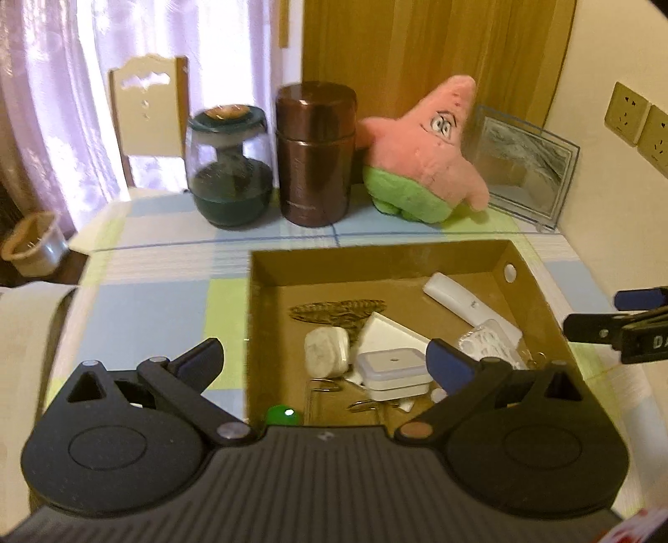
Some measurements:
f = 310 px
[request] Would denying that the white remote is to the right of the brown canister be a mistake?
[reply] yes
[request] If the cream soap-like block at column 327, row 351 were knocked directly away from the white remote, would it slide toward the right or left edge of the picture?
[reply] left
[request] In a Cartesian frame with y pointing up over the image, would subtracting the y of the patterned hair clip from the y of the brown canister give a positive or negative number?
[reply] positive
[request] Seen by the camera, which item is not farther right, the brown canister or the pink star plush?
[reply] the brown canister
[request] Rotate the picture 270 degrees clockwise. Does the pink star plush end up below or above the green ball?
[reply] above
